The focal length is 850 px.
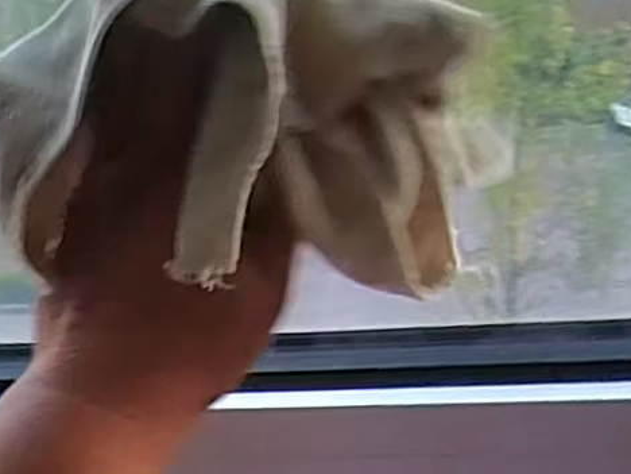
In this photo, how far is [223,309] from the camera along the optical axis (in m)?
0.280

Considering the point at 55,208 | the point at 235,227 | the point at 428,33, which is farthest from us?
the point at 55,208

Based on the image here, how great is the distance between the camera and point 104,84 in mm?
290

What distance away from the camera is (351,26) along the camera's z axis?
10.59 inches

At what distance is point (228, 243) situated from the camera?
0.785 ft

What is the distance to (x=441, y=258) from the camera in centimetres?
31.0

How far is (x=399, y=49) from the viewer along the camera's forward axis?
26.2 centimetres

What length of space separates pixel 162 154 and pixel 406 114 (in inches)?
3.19

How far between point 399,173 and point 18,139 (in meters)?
0.124

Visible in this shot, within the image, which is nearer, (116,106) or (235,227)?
(235,227)

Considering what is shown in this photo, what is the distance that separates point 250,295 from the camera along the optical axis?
0.935 feet

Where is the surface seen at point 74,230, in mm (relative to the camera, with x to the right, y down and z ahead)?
(-83, -2, 288)

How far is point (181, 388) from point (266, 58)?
109mm

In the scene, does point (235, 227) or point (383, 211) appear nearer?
point (235, 227)

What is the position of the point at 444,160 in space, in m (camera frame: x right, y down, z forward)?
(0.043, -0.026, 0.295)

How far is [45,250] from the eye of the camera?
0.954 feet

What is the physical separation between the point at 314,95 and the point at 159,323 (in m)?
0.089

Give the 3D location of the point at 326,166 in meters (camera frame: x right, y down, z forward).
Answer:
(0.004, -0.023, 0.278)

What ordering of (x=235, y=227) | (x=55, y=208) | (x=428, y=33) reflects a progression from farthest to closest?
(x=55, y=208), (x=428, y=33), (x=235, y=227)

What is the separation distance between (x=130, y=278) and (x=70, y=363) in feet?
0.109

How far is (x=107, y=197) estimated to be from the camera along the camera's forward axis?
28.5cm

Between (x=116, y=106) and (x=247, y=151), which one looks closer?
(x=247, y=151)
